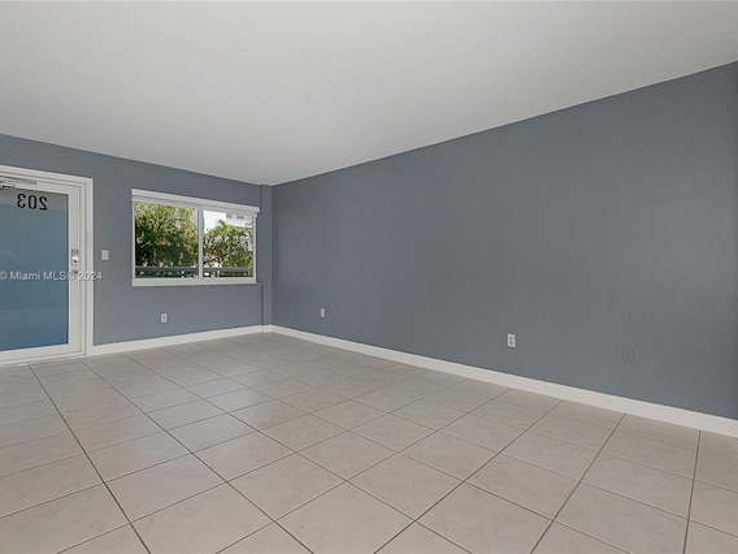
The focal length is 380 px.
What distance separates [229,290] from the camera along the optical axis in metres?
5.80

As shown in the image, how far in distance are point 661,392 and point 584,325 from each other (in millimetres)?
665

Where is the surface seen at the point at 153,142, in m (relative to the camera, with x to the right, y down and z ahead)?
(-2.39, -1.49, 4.06)

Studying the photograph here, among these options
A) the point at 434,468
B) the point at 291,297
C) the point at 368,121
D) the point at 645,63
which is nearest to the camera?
the point at 434,468

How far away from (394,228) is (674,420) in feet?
9.99

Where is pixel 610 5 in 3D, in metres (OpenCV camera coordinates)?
(1.27, -1.43, 2.05)

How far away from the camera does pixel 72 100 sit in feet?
9.94

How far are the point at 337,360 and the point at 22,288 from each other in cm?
359

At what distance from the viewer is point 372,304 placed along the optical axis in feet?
15.8

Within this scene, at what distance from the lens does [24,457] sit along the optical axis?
2086 millimetres

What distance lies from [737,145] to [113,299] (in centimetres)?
610

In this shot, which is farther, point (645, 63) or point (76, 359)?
point (76, 359)

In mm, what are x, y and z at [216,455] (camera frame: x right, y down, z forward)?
(-903, 1051, 2175)

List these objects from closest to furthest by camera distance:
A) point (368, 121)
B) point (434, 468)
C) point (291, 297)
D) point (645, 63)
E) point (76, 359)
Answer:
point (434, 468) < point (645, 63) < point (368, 121) < point (76, 359) < point (291, 297)

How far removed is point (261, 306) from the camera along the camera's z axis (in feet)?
20.4

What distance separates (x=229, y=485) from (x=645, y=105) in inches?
149

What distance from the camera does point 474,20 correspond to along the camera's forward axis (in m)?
2.14

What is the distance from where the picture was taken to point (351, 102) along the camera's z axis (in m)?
3.14

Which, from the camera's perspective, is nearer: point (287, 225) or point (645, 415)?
point (645, 415)

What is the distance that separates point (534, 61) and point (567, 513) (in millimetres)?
2649

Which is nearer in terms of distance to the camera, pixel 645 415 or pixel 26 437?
pixel 26 437

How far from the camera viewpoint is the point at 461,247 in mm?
3944

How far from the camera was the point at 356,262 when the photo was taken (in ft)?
16.4
